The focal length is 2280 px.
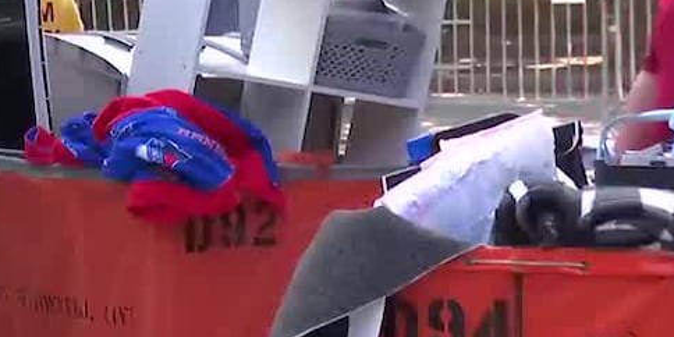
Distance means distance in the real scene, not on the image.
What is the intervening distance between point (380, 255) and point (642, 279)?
21.3 inches

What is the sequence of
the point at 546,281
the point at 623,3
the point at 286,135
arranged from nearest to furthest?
the point at 546,281, the point at 286,135, the point at 623,3

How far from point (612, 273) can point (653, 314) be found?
0.12 m

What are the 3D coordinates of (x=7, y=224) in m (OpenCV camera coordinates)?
(-0.89, 0.15, 6.16)

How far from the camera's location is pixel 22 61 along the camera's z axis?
6472mm

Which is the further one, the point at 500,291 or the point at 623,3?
the point at 623,3

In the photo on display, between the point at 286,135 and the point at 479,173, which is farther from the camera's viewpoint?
the point at 286,135

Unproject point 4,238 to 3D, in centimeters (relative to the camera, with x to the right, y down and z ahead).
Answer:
(-90, 19, 618)

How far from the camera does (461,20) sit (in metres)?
17.7

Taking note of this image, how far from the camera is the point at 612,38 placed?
54.8ft

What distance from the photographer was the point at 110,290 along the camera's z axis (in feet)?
19.1

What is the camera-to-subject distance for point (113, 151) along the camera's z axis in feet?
18.6

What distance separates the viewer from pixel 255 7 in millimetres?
6376

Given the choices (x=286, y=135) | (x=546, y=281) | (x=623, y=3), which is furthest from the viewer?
(x=623, y=3)

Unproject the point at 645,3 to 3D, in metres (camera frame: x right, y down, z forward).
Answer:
(2.25, -1.20, 16.77)

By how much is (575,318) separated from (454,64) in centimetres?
1253

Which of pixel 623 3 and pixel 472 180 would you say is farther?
pixel 623 3

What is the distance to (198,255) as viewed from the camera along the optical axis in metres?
5.68

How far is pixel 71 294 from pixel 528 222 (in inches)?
60.8

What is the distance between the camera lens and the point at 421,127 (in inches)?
257

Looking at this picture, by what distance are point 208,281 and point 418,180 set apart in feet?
3.06

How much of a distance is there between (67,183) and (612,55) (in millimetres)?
11025

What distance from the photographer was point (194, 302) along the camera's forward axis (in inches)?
224
